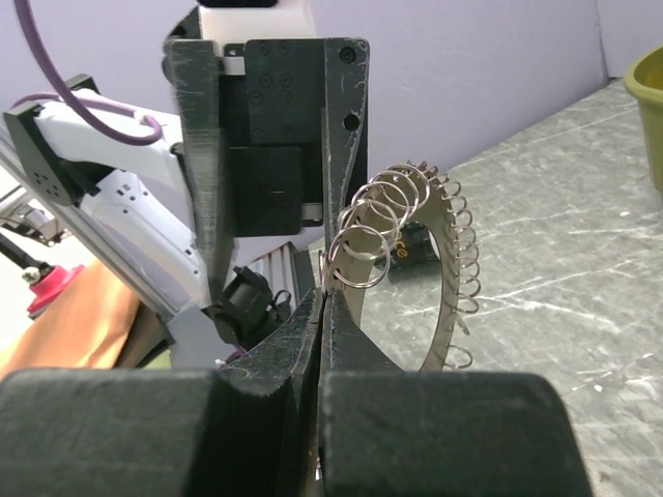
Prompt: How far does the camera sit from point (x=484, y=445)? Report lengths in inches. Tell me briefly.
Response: Point (x=484, y=445) lies at roughly 1.2 in from the camera.

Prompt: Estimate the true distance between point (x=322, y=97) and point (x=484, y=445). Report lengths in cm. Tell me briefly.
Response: A string stretched from point (x=322, y=97) to point (x=484, y=445) would measure 19.1 cm.

